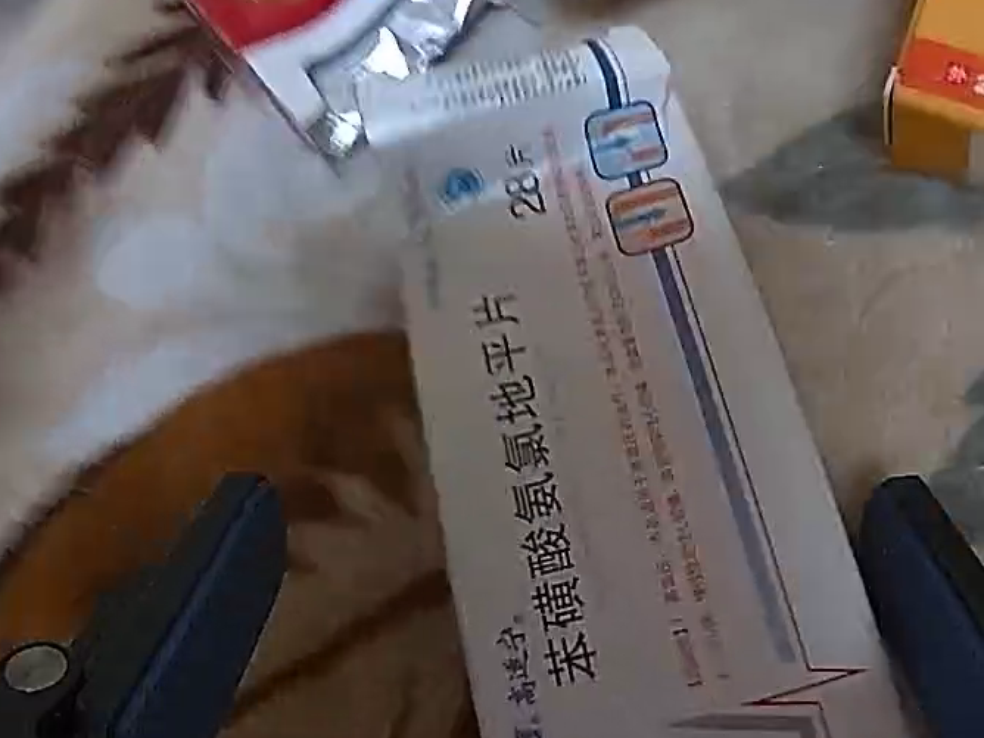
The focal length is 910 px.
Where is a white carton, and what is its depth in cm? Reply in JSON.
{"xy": [673, 651], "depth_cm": 9.9}
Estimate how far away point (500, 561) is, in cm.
10.9
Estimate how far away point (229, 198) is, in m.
0.173
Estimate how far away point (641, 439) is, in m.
0.114
